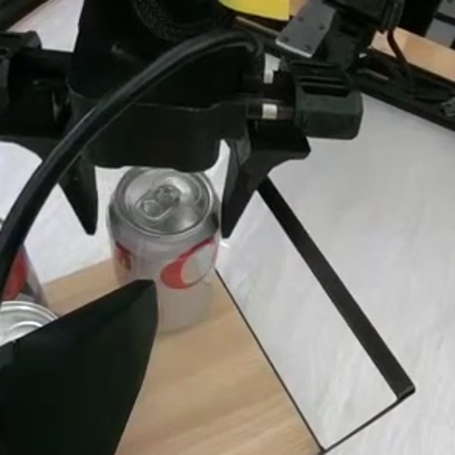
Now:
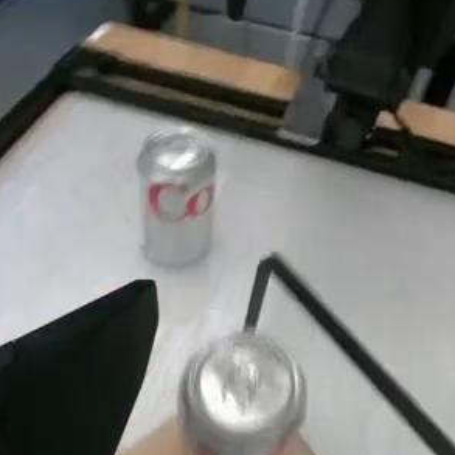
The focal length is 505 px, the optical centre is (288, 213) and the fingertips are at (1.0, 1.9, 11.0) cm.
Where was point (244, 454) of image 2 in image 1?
[156, 253]
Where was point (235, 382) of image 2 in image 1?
[158, 194]
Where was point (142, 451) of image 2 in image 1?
[84, 274]
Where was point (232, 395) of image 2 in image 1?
[153, 202]
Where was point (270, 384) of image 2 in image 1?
[192, 197]
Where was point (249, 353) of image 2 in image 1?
[177, 175]
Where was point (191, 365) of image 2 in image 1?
[122, 181]
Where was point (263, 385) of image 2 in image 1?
[184, 197]
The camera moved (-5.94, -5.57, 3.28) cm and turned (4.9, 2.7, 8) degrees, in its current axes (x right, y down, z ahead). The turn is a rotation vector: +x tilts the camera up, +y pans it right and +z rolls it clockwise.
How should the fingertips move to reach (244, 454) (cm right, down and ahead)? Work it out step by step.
Same point in image 1: (156, 253)
Lens distortion: small
Corrected for the turn = (156, 253) rotated by (-4.9, -2.7, -8) degrees = (139, 318)
Disparity in y = 318 - 454 = -136 px
Pixels from centre = 318 - 213 = 105 px
Depth = (focal length * move down - pixels from centre * move ahead) / disparity = (505 * (-5.57) - 105 * 3.28) / (-136) = (-2812.85 - 344.4) / (-136) = -3157.25 / (-136) = 23.2 cm
Right of the camera = (x - centre x) * depth / focal length = (244 - 288) * 23.2 / 505 = -2.0 cm
Down from the camera = (y - centre y) * depth / focal length = (454 - 213) * 23.2 / 505 = 11.1 cm
Offset = (right, down, depth) - fingertips = (-2.0, 11.1, 23.2) - (1.0, 1.9, 11.0) = (-3.0, 9.2, 12.2) cm
Between the fingers? no
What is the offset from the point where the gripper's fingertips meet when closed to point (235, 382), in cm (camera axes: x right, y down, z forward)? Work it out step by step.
Same point in image 1: (158, 194)
Lens distortion: small
Corrected for the turn = (158, 194) rotated by (-4.9, -2.7, -8) degrees = (134, 257)
Disparity in y = 257 - 382 = -125 px
Pixels from centre = 257 - 213 = 44 px
Depth = (focal length * move down - pixels from centre * move ahead) / disparity = (505 * (-5.57) - 44 * 3.28) / (-125) = (-2812.85 - 144.32) / (-125) = -2957.17 / (-125) = 23.7 cm
Right of the camera = (x - centre x) * depth / focal length = (235 - 288) * 23.7 / 505 = -2.5 cm
Down from the camera = (y - centre y) * depth / focal length = (382 - 213) * 23.7 / 505 = 7.9 cm
Offset = (right, down, depth) - fingertips = (-2.5, 7.9, 23.7) - (1.0, 1.9, 11.0) = (-3.5, 6.0, 12.7) cm
Between the fingers? no
